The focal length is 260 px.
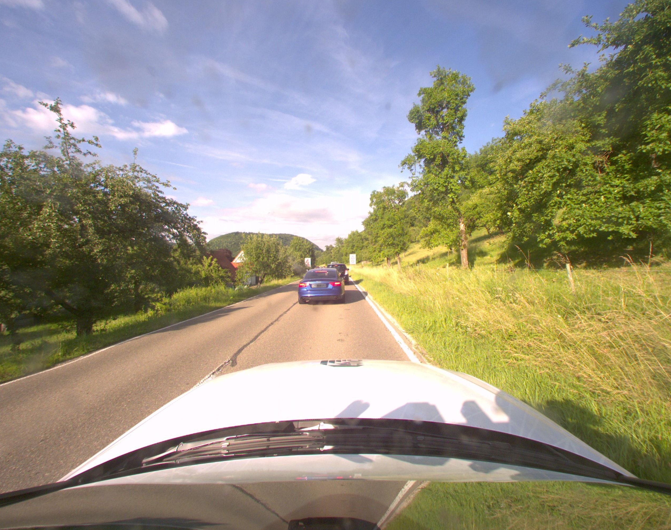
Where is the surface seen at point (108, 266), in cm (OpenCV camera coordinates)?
(-814, 5, 932)

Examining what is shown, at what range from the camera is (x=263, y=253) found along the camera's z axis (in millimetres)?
29407

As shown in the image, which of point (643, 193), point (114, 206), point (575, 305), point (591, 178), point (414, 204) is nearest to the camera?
point (575, 305)

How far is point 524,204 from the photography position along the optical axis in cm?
740

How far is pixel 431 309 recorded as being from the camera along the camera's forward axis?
21.9 feet

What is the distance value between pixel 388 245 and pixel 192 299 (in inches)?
691

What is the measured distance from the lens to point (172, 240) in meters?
11.6

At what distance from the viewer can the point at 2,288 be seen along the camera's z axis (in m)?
7.30

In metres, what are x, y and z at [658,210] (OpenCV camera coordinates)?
(7.33, -1.22, 5.74)

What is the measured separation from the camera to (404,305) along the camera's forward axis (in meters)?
8.20

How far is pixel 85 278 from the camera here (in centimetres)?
930

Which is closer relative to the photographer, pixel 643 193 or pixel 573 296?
pixel 573 296

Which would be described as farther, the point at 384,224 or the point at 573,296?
the point at 384,224

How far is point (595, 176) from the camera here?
267 inches

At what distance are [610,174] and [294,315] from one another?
955 cm

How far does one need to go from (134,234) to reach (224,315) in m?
7.19

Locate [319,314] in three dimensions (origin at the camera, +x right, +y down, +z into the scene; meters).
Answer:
(-0.47, 1.52, 7.98)

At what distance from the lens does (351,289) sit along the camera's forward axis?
15.2 meters

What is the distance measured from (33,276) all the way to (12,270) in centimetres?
120

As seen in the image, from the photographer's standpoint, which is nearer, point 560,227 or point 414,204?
point 560,227

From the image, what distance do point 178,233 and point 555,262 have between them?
15.4 meters

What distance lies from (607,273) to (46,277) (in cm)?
1797

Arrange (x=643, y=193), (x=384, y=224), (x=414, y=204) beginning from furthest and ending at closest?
(x=384, y=224)
(x=414, y=204)
(x=643, y=193)
